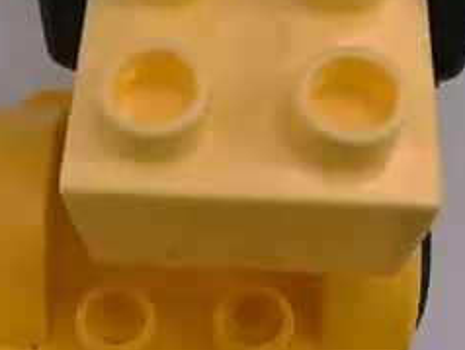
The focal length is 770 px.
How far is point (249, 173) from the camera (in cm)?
6.5
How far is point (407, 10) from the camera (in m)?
0.071
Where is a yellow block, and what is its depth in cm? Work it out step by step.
Location: (251, 128)
Endpoints: (77, 73), (433, 75)
Apparent size = √((433 - 77)² + (75 - 73)²) = 356 px
True size ≈ 3.2 cm
Distance = focal length · true size / apparent size = 770 · 3.2 / 356 = 6.9 cm
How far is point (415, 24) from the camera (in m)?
0.070
